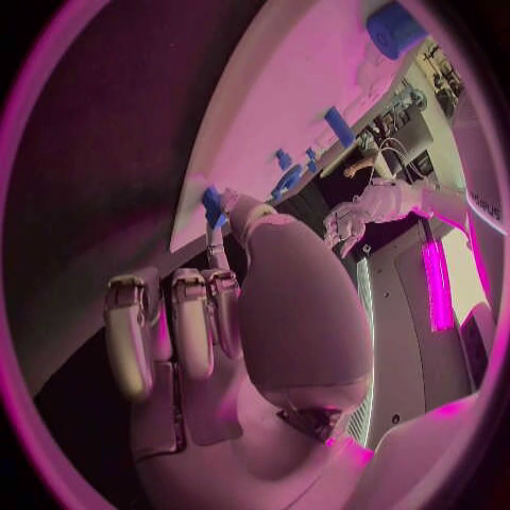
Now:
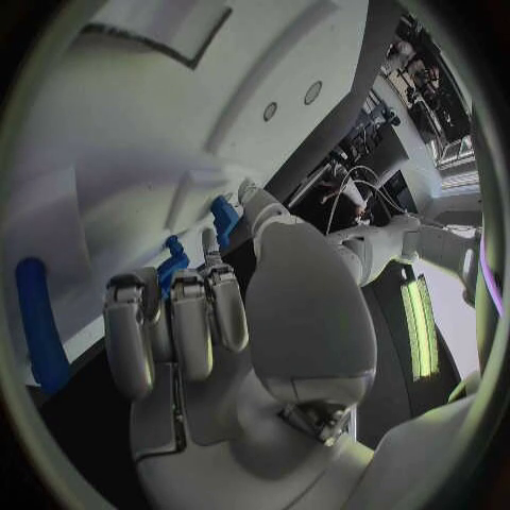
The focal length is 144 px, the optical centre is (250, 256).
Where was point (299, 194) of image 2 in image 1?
[330, 165]
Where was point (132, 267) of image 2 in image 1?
[297, 155]
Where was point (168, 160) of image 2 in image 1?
[341, 112]
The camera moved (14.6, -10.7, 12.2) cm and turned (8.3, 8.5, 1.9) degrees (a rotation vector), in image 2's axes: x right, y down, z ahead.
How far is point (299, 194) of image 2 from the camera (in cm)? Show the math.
Same point in image 1: (330, 165)
Lens distortion: too large to triangulate
Estimated depth ≈ 150.2 cm
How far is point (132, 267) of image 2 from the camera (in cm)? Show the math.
Same point in image 1: (297, 155)
Lens distortion: too large to triangulate
Estimated depth ≈ 10.5 cm
